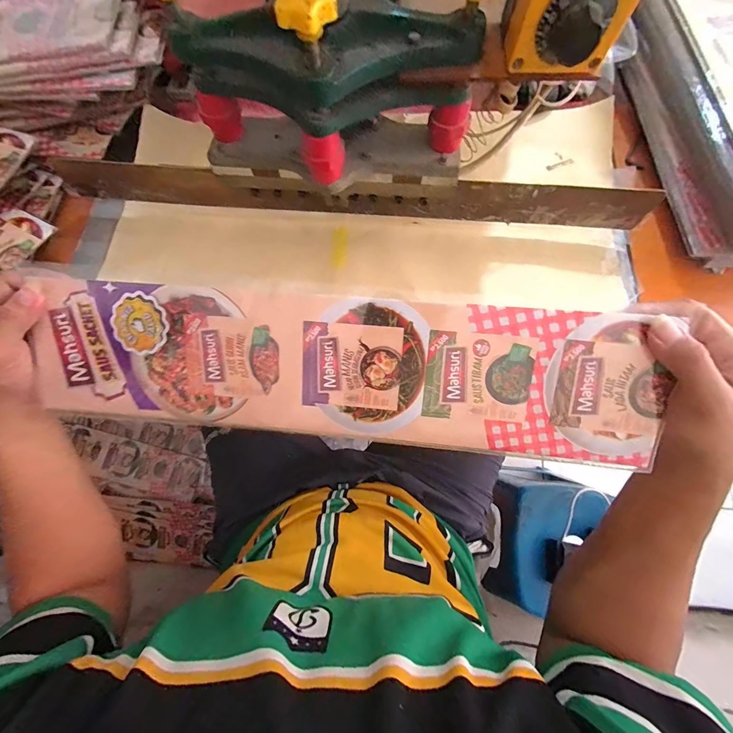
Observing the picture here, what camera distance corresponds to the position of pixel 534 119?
45.7 centimetres

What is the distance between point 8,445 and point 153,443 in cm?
75.1

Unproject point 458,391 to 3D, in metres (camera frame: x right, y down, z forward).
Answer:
(0.080, 0.022, 0.282)

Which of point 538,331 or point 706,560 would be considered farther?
point 706,560

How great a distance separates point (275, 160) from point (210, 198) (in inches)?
6.04

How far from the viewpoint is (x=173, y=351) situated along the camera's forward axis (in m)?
0.30

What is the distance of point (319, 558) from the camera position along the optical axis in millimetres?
321

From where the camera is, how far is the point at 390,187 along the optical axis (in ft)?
1.17

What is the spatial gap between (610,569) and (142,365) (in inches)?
19.48

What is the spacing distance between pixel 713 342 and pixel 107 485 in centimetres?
133.8

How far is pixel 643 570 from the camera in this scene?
30.1cm

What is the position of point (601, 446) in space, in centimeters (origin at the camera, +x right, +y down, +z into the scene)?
(19.8, 6.8, 27.5)

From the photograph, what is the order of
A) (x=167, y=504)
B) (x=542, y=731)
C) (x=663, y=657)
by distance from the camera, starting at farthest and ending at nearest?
1. (x=167, y=504)
2. (x=663, y=657)
3. (x=542, y=731)

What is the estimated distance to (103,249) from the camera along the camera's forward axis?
48.2 cm

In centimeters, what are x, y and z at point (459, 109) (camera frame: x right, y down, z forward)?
(8.4, -23.4, 29.7)

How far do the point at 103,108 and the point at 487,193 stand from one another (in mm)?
529

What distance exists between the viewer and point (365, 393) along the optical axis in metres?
0.29

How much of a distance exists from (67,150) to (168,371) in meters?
0.44

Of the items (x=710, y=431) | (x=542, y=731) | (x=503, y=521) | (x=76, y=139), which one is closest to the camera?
(x=542, y=731)

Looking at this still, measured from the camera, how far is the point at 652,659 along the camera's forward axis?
29.6 centimetres

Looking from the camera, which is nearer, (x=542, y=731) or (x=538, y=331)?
(x=542, y=731)

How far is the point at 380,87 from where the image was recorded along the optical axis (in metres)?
0.27

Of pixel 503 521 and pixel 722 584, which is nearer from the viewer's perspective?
pixel 503 521
